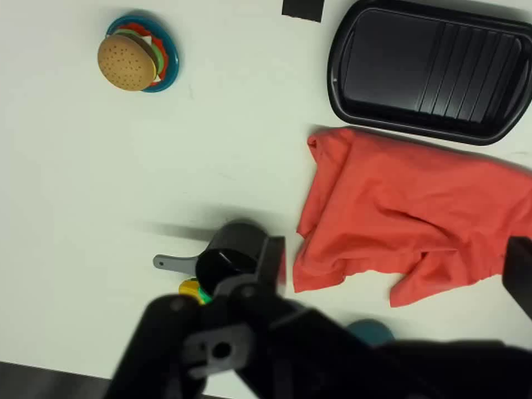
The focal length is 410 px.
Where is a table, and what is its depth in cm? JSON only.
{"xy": [79, 172], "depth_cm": 65.0}
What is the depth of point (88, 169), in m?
0.646
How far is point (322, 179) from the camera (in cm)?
60.5
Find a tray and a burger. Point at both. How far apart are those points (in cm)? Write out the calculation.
Tray: at (386, 66), depth ≈ 52.1 cm
Burger: at (125, 62), depth ≈ 47.5 cm
Offset in the image plane ≈ 31.3 cm
Depth offset = 52.1 - 47.5 = 4.6 cm
Straight-line distance = √(offset in the image plane² + depth offset²) = √(31.3² + 4.6²) = 31.6 cm
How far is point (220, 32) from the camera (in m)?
0.521
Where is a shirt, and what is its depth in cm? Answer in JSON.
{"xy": [410, 205], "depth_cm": 61.3}
